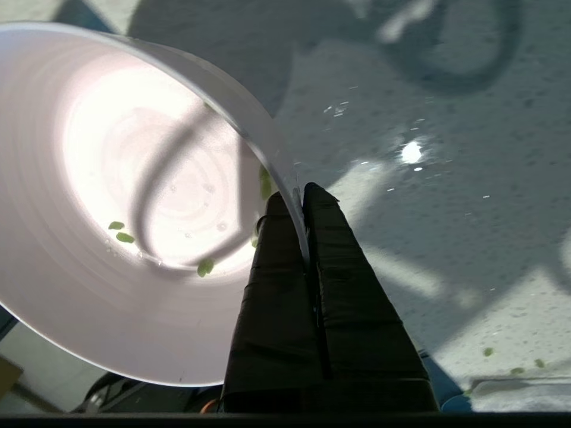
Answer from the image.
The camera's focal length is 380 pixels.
When you look at this picture and think about how far things are from the camera, which would you say is nearer, the point at [295, 135] or the point at [518, 350]? Answer: point at [295, 135]
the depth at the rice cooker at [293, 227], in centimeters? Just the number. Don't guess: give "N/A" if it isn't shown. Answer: N/A
Is distance camera to the point at [484, 298] smaller than 48 cm? Answer: yes
camera to the speckled white counter at [487, 208] distance pls
In centimeters, please. Just the number. Don't guess: give "N/A" if it isn't shown. Answer: 18.8
